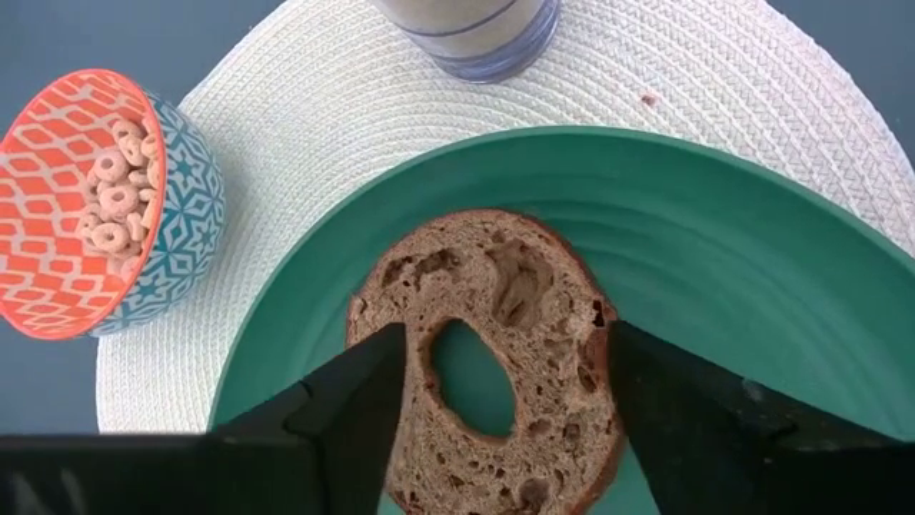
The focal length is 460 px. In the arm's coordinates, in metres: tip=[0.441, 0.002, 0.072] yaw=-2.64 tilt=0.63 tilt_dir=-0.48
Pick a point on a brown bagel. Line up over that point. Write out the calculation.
Brown bagel: pixel (486, 344)
Spot straight below the gripper: (539, 335)
Gap right in the image ~ -0.019 m
Gap up in the image ~ -0.003 m
Image right, in the arm's axes = (cos(yaw), sin(yaw)) = (cos(-2.64), sin(-2.64)) = (-0.877, -0.481)
Image up, in the arm's axes = (-sin(yaw), cos(yaw)) = (0.481, -0.877)
Move = gap right * image right + gap up * image up = -0.019 * (-0.877, -0.481) + (-0.003) * (0.481, -0.877) = (0.015, 0.012) m
New position = tip + move = (0.441, 0.002) + (0.015, 0.012) = (0.456, 0.014) m
Length of the move = sqrt(0.015**2 + 0.012**2) = 0.019 m
Already lined up (within 0.02 m)? 0.019 < 0.02, so yes
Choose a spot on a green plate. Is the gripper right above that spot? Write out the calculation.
Green plate: pixel (744, 245)
Spot straight below the gripper: (539, 335)
Gap right in the image ~ 0.061 m
Gap up in the image ~ 0.027 m
Image right, in the arm's axes = (cos(yaw), sin(yaw)) = (cos(-2.64), sin(-2.64)) = (-0.877, -0.481)
Image up, in the arm's axes = (-sin(yaw), cos(yaw)) = (0.481, -0.877)
Move = gap right * image right + gap up * image up = 0.061 * (-0.877, -0.481) + 0.027 * (0.481, -0.877) = (-0.041, -0.053) m
New position = tip + move = (0.441, 0.002) + (-0.041, -0.053) = (0.400, -0.051) m
Length of the move = sqrt((-0.041)**2 + (-0.053)**2) = 0.067 m
Lined up (within 0.02 m)? 0.067 >= 0.02, so no
